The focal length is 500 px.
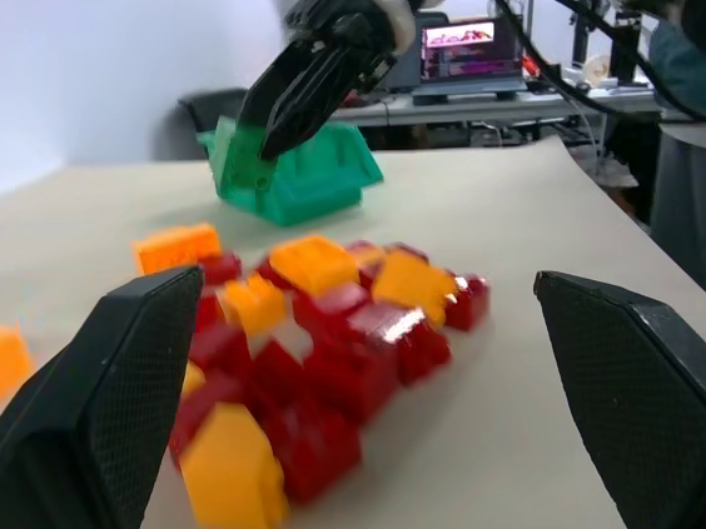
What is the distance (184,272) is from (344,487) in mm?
131

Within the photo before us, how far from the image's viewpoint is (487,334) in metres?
0.279

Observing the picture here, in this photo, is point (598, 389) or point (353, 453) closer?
point (598, 389)

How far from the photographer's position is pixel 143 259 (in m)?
0.352

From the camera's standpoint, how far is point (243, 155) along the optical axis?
0.981ft

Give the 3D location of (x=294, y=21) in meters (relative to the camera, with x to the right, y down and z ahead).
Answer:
(-0.032, -0.133, 0.265)

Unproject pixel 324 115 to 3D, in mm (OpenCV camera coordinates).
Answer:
(-16, -85, 278)

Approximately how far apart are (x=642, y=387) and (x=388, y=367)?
0.159 m

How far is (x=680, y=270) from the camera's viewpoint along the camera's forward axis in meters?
0.333

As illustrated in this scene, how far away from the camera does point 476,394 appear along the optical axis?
23.5 cm

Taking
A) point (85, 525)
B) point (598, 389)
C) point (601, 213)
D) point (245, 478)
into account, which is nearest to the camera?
point (85, 525)

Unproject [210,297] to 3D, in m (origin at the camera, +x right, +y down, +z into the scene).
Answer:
(-0.083, 0.019, 0.287)

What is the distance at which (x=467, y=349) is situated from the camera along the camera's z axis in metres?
0.267

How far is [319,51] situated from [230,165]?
3.51 inches

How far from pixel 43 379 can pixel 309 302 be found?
208 mm

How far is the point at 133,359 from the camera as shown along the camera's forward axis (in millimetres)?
67

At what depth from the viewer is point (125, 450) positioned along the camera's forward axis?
0.213 feet

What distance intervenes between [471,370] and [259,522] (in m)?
0.128

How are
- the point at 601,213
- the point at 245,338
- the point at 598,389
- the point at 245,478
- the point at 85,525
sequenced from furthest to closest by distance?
the point at 601,213
the point at 245,338
the point at 245,478
the point at 598,389
the point at 85,525

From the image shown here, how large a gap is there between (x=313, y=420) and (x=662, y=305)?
0.464 feet

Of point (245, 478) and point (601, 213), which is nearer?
point (245, 478)

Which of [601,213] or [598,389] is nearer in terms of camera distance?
[598,389]

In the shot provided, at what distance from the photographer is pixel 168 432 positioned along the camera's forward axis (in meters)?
0.080
